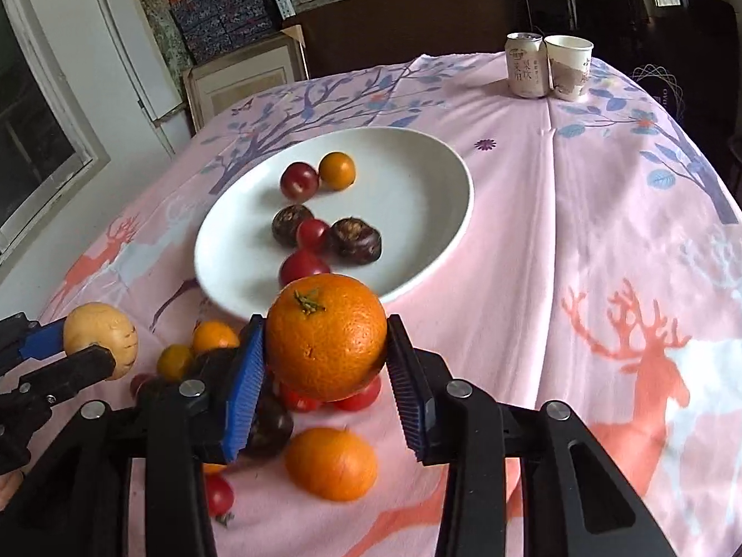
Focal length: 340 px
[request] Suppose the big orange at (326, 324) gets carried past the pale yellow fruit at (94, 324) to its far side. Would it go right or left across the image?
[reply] left
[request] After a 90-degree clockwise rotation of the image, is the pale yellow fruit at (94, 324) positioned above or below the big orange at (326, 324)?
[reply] above
